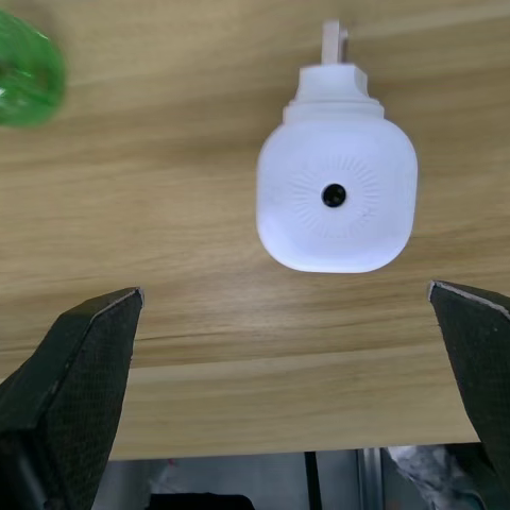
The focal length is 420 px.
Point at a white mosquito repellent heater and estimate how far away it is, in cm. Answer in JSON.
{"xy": [338, 167], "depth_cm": 12.2}
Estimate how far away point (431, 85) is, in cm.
15.1
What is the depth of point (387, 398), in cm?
19.4
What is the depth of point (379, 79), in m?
0.15
